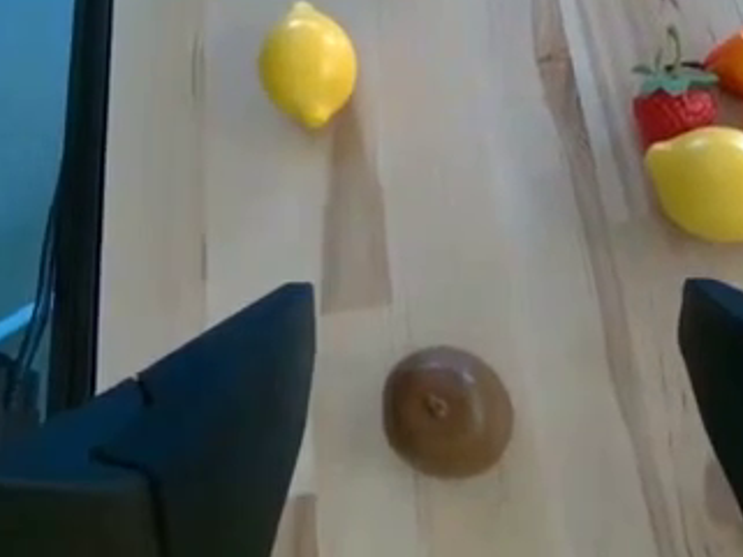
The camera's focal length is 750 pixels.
After a quarter turn to the right, which edge would the strawberry @ x=674, y=109 be closer to, the bottom or top?
Answer:
bottom
Numbering the items starting from the image's left edge, which gets number 1, the lemon or the brown rounded fruit @ x=450, y=410?
Answer:
the lemon
If pixels are streamed from the bottom row upward, does the lemon arrive after the brown rounded fruit @ x=450, y=410?
Answer:
yes
Suppose the image is cut down the middle and the two halves trade places. Would the strawberry @ x=674, y=109 then sit in the left-hand half?
Answer:
yes
To correct an aim that landed on the brown rounded fruit @ x=450, y=410 when the lemon was the target, which way in the image should it move, left or right?
Answer:
left
If you read the image row by row starting at the bottom edge, which of the strawberry @ x=674, y=109 or the brown rounded fruit @ x=450, y=410 comes up first?
Answer:
the brown rounded fruit
